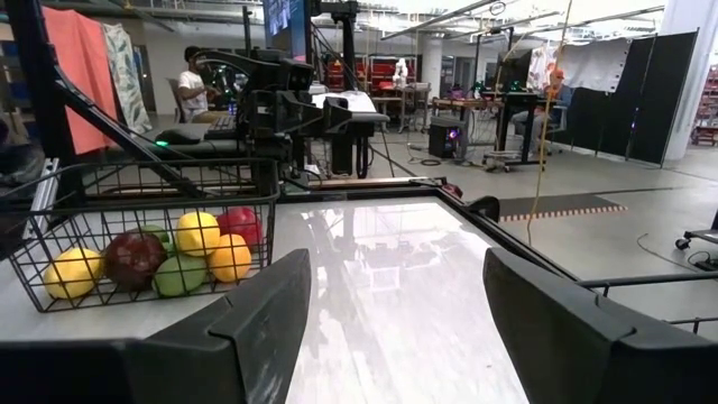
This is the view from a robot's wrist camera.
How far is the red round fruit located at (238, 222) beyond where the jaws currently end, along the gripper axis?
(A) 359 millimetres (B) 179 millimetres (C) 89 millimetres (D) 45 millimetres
A
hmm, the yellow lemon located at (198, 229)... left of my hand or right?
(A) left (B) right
A
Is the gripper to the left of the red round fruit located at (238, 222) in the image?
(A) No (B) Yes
A
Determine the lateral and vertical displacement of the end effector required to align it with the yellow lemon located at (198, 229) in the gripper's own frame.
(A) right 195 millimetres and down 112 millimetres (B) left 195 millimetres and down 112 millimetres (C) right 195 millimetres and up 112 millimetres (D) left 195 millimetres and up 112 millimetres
B
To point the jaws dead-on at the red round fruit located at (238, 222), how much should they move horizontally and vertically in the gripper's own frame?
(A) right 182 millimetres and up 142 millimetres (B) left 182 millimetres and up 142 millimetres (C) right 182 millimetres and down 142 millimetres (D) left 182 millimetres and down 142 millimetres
D
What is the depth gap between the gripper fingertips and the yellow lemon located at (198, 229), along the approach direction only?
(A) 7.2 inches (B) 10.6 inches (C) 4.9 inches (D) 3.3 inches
B
